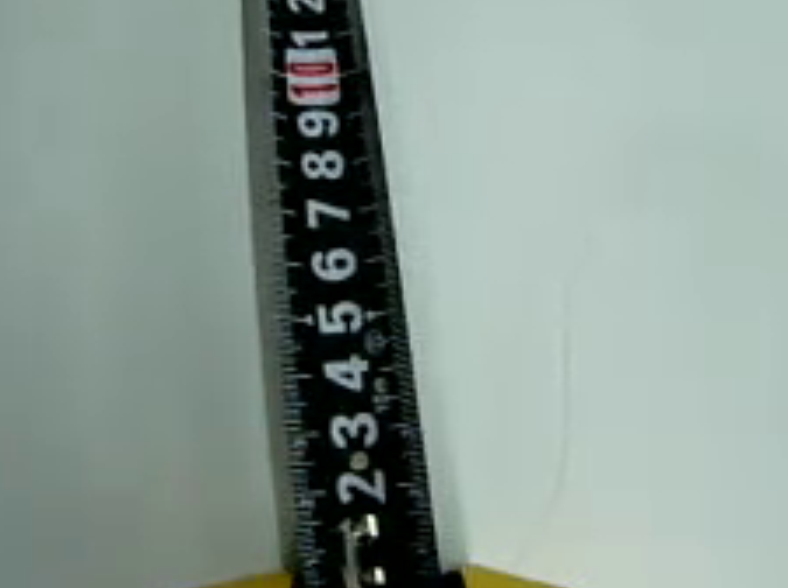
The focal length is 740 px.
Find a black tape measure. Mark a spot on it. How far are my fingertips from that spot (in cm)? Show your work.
Where the fingertips would meet: pixel (397, 543), depth ≈ 12.5 cm
Black tape measure: pixel (348, 418), depth ≈ 11.9 cm
Ahead = object depth - fingertip depth = 11.9 - 12.5 = -0.6 cm
Right of the fingertips ≈ -0.8 cm
Down from the fingertips ≈ -2.7 cm
Total distance = √(ahead² + right² + down²) = √((-0.6)² + (-0.8)² + (-2.7)²) = 2.9 cm
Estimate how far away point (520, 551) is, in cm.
12.9
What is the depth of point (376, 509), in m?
0.112
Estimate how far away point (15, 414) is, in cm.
13.9
